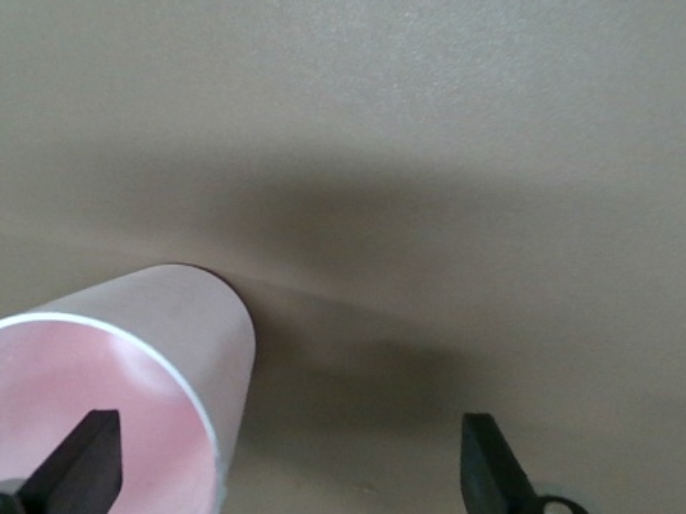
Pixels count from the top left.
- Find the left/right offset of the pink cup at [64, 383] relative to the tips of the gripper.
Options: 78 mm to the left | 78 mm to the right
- 78 mm to the left
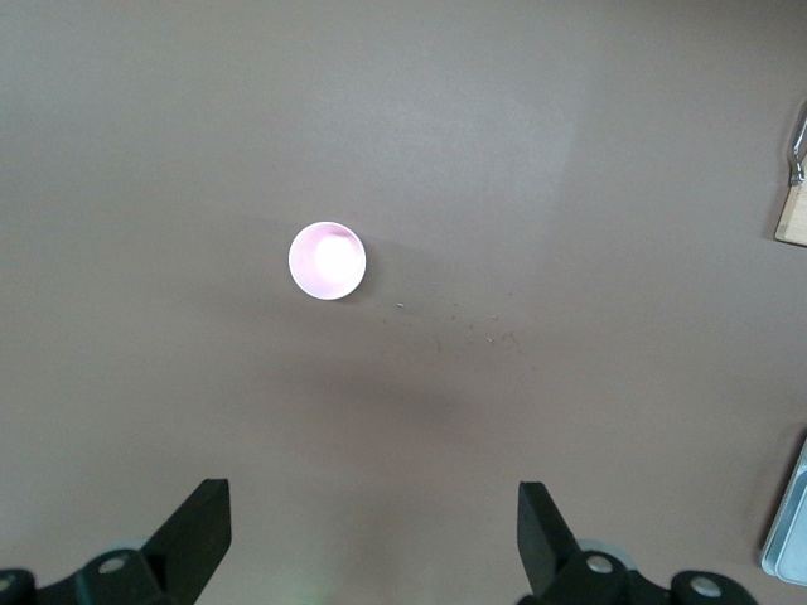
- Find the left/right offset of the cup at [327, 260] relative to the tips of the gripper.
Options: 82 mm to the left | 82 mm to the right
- 82 mm to the left
